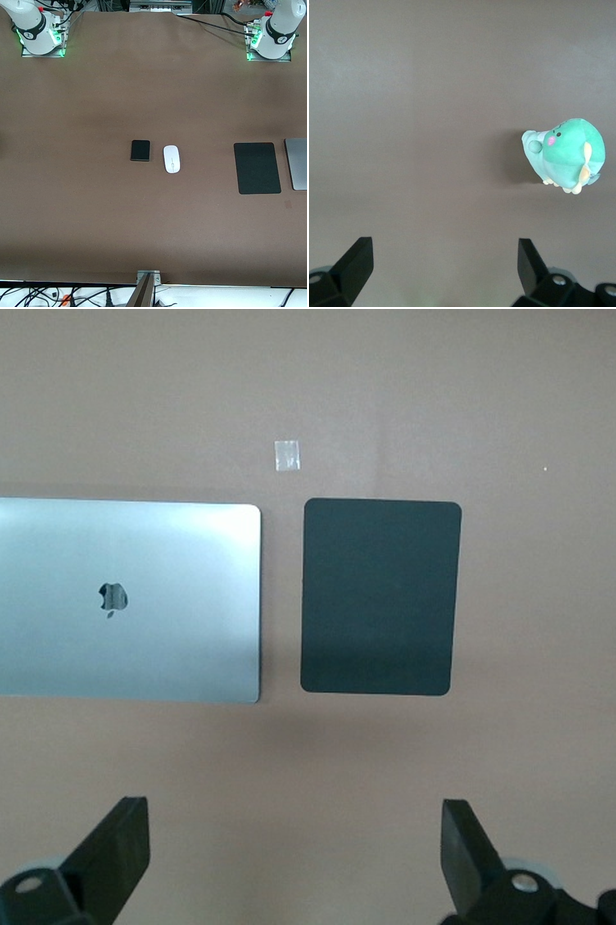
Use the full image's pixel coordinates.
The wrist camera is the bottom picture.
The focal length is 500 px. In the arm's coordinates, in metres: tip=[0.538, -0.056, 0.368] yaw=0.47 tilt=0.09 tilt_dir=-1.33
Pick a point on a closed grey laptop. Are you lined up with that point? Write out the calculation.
Closed grey laptop: pixel (114, 598)
Where the gripper would land: (324, 618)
Gap right in the image ≈ -0.221 m
Gap up in the image ≈ 0.026 m
Image right, in the arm's axes = (cos(yaw), sin(yaw)) = (cos(0.47), sin(0.47)) = (0.892, 0.453)
Image up, in the arm's axes = (-sin(yaw), cos(yaw)) = (-0.453, 0.892)
Move = gap right × image right + gap up × image up = -0.221 × (0.892, 0.453) + 0.026 × (-0.453, 0.892) = (-0.209, -0.077) m
New position = tip + move = (0.538, -0.056) + (-0.209, -0.077) = (0.329, -0.133) m
Distance to move = √((-0.209)² + (-0.077)²) = 0.223 m
Lined up (within 0.02 m)? 0.223 ≥ 0.02, so no
